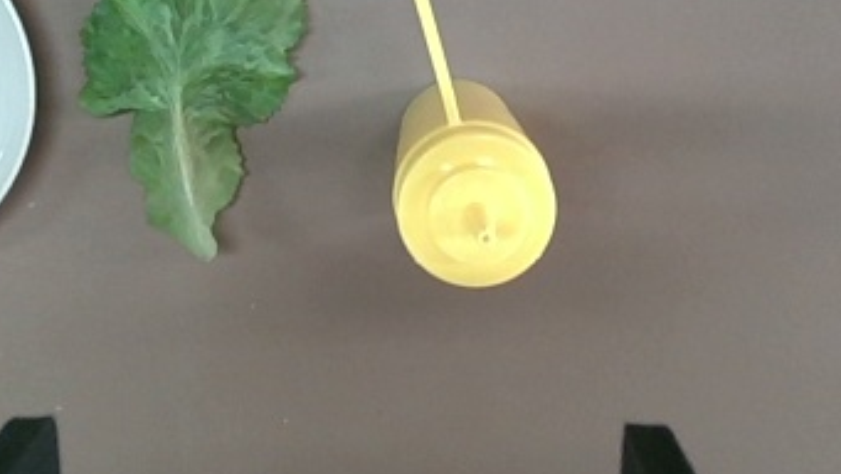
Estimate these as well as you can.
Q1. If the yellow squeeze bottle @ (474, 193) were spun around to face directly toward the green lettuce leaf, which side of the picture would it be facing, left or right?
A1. left

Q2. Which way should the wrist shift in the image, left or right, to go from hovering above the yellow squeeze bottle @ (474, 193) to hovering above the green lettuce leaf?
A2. left

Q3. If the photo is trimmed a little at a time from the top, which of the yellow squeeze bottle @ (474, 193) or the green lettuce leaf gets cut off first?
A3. the green lettuce leaf

